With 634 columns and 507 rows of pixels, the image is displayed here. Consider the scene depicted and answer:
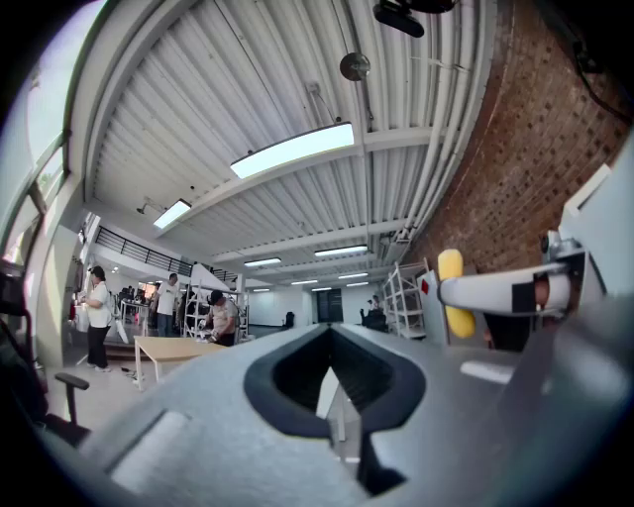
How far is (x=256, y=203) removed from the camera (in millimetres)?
2025

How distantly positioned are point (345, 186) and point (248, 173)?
3.949 feet

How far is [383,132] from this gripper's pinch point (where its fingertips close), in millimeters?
1642

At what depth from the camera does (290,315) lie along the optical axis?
495.5cm

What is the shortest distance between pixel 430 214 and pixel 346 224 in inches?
56.22

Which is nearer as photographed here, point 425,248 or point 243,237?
point 425,248

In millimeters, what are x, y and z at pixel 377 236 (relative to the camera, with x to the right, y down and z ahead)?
(1292, -359, 3264)

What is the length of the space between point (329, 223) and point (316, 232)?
387 millimetres

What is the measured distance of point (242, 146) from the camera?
46.44 inches

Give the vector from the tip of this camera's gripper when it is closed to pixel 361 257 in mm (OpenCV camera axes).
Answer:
(1135, 124, 4082)

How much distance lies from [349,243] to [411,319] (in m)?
2.635

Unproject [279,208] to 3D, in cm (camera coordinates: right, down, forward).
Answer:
(-64.0, -67.0, 219.0)

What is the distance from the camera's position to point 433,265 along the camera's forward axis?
213.1 centimetres

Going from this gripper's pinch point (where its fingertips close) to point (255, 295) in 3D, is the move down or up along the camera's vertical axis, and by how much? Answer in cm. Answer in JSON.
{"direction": "down", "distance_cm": 170.1}

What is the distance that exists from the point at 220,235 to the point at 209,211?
0.854 m

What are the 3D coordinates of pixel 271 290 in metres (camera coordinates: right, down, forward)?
(-1.905, 1.498, 5.454)

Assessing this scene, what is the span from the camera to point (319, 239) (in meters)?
2.945

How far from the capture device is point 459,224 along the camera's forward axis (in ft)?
4.469

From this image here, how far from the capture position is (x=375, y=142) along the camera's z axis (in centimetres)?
108.9

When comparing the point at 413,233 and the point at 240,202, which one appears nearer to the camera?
the point at 240,202

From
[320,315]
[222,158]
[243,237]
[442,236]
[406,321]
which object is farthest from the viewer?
[320,315]

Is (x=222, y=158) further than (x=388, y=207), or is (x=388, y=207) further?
(x=388, y=207)

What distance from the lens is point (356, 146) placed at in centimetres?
112.4

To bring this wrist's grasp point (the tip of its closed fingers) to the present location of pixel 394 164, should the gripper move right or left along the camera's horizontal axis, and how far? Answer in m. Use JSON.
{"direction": "right", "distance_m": 0.867}

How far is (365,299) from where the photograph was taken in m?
5.079

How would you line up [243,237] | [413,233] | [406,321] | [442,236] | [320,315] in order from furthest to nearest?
1. [320,315]
2. [243,237]
3. [413,233]
4. [406,321]
5. [442,236]

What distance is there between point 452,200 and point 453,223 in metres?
0.284
